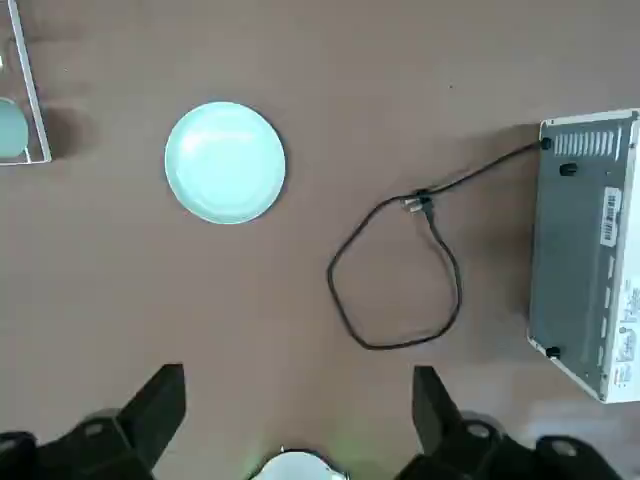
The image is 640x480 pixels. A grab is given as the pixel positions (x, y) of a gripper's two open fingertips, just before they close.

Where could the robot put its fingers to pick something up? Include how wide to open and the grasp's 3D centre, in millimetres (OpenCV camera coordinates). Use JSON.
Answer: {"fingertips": [[416, 215], [437, 200]], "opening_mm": 41, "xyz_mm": [171, -61, 630]}

